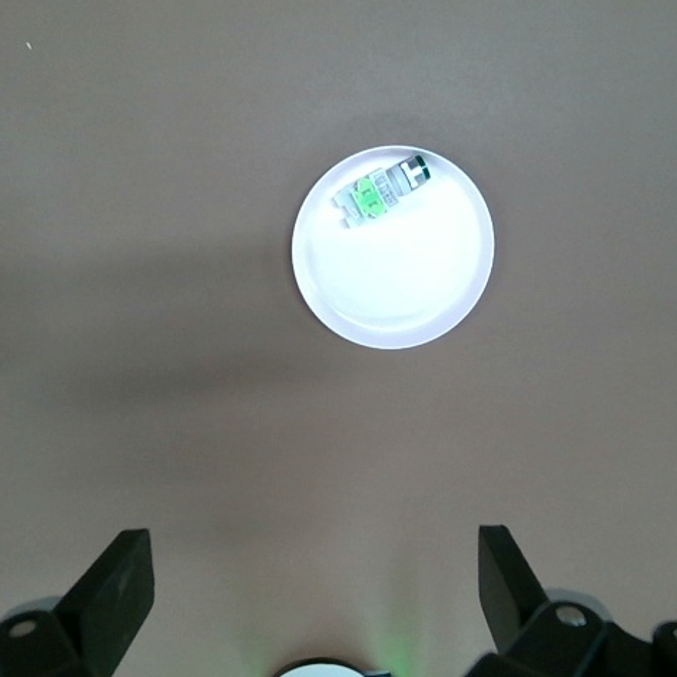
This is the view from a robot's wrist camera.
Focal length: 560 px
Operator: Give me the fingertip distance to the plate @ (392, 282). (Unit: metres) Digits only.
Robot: 0.382
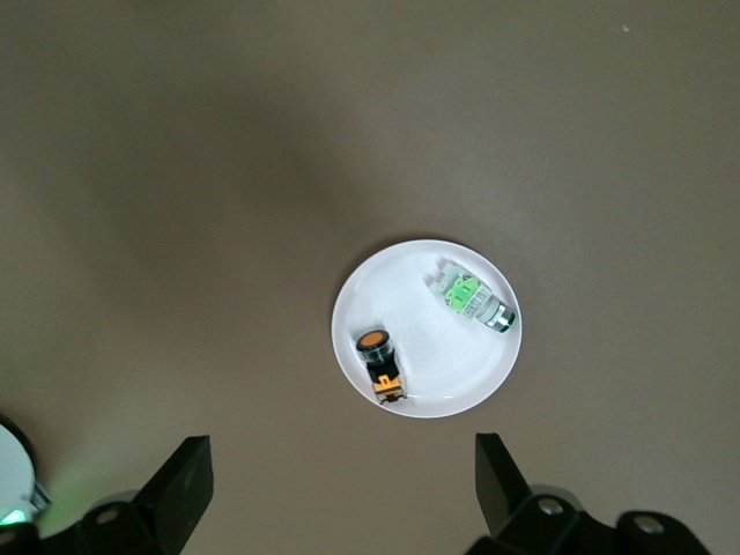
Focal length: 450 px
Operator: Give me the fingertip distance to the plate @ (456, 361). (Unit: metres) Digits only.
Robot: 0.309
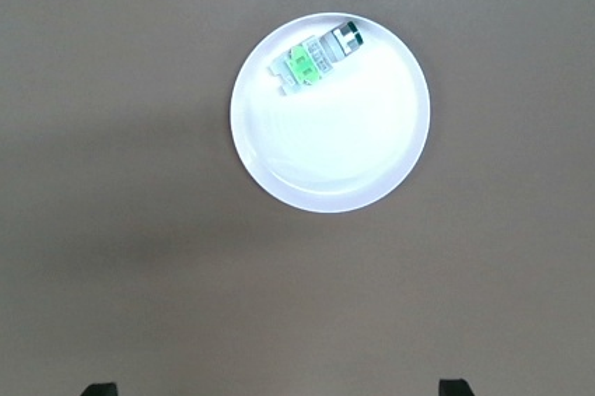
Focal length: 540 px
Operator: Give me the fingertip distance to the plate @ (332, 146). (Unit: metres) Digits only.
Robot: 0.374
